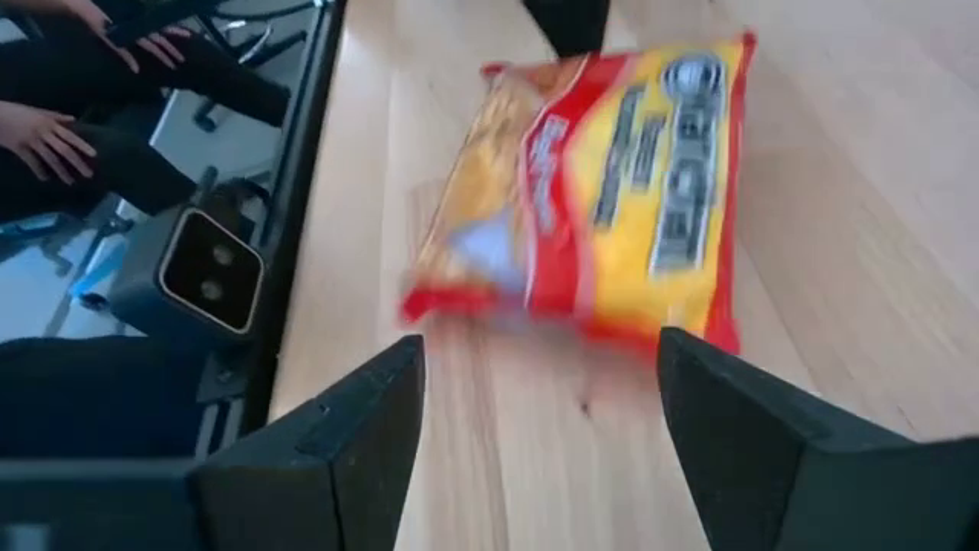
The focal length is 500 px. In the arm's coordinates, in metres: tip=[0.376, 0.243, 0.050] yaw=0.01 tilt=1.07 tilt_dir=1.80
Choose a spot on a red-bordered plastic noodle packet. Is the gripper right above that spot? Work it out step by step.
Red-bordered plastic noodle packet: at (583, 230)
Going straight down, the gripper lands at: (587, 439)
Gap right in the image ≈ 0.011 m
Gap up in the image ≈ 0.062 m
Image right, in the arm's axes = (cos(yaw), sin(yaw)) = (cos(0.01), sin(0.01)) = (1.000, 0.010)
Image up, in the arm's axes = (-sin(yaw), cos(yaw)) = (-0.010, 1.000)
Move = gap right × image right + gap up × image up = 0.011 × (1.000, 0.010) + 0.062 × (-0.010, 1.000) = (0.010, 0.062) m
Target = tip + move = (0.376, 0.243) + (0.010, 0.062) = (0.386, 0.305) m
Length of the move = √(0.010² + 0.062²) = 0.063 m
Lined up (within 0.02 m)? 0.063 ≥ 0.02, so no
